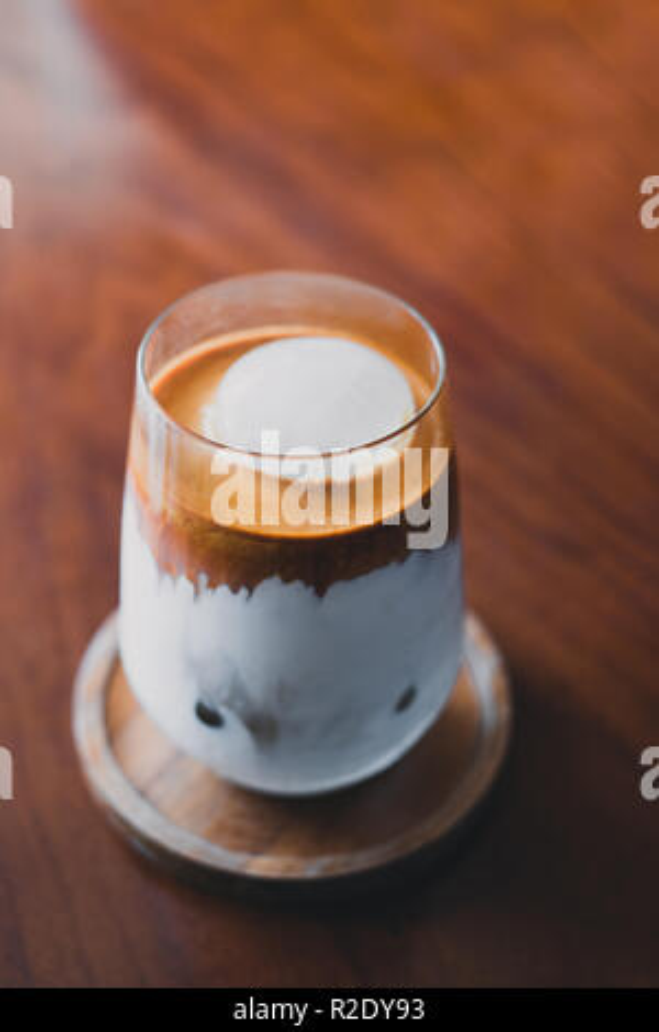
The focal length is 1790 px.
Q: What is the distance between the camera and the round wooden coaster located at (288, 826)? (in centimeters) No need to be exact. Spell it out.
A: forty-three centimetres
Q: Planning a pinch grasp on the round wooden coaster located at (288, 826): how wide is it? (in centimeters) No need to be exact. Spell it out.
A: ten centimetres
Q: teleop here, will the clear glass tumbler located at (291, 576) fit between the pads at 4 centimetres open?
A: no
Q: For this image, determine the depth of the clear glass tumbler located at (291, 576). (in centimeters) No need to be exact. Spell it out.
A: thirty-eight centimetres
